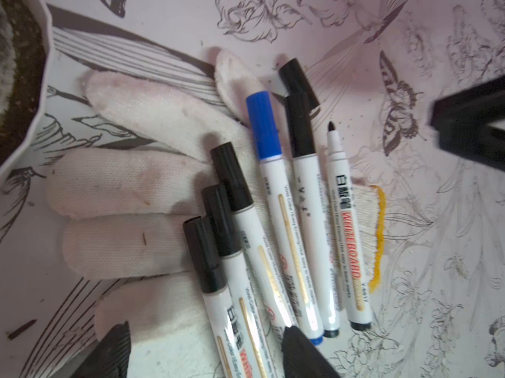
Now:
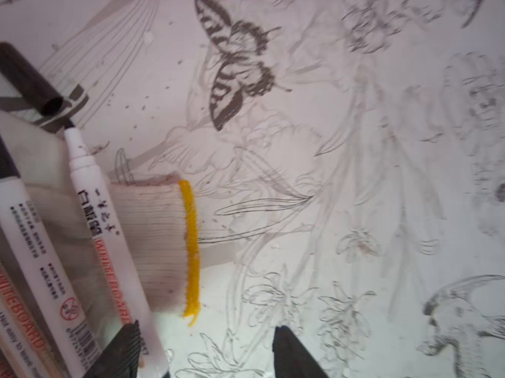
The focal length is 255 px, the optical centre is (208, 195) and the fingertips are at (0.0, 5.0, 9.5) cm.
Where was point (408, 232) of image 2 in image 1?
[484, 268]
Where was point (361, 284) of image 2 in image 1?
[456, 297]
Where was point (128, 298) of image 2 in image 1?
[358, 258]
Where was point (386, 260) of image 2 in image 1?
[470, 284]
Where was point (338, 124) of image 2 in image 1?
[450, 173]
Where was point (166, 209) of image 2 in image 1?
[367, 203]
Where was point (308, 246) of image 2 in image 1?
[429, 258]
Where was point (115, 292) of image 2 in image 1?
[352, 251]
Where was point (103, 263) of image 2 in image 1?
[346, 229]
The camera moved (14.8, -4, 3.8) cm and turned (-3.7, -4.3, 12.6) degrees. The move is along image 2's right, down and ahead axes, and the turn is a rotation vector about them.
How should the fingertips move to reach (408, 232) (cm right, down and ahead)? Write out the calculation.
In image 1: (484, 268)
Lens distortion: small
Without the rotation = (484, 268) rotated by (3.7, 4.3, -12.6) degrees = (535, 188)
Disparity in x = 535 - 408 = 127 px
Pixels from centre = 535 - 208 = 327 px
Depth = (focal length * move right - pixels from centre * move ahead) / disparity = (255 * 14.8 - 327 * 3.8) / 127 = (3774 - 1242.6) / 127 = 2531.4 / 127 = 19.9 cm
Right of the camera ~ 15.7 cm
Down from the camera ~ 2.7 cm
From the fingertips = (right, down, depth) - fingertips = (15.7, 2.7, 19.9) - (0.0, 5.0, 9.5) = (15.7, -2.3, 10.4) cm
Is that point where the fingertips would close? no
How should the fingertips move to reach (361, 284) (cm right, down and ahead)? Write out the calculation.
In image 1: (456, 297)
Lens distortion: small
Without the rotation = (456, 297) rotated by (3.7, 4.3, -12.6) degrees = (507, 224)
Disparity in x = 507 - 361 = 146 px
Pixels from centre = 507 - 208 = 299 px
Depth = (focal length * move right - pixels from centre * move ahead) / disparity = (255 * 14.8 - 299 * 3.8) / 146 = (3774 - 1136.2) / 146 = 2637.8 / 146 = 18.1 cm
Right of the camera ~ 10.9 cm
Down from the camera ~ 5.9 cm
From the fingertips = (right, down, depth) - fingertips = (10.9, 5.9, 18.1) - (0.0, 5.0, 9.5) = (10.9, 0.9, 8.6) cm
Is that point where the fingertips would close? no
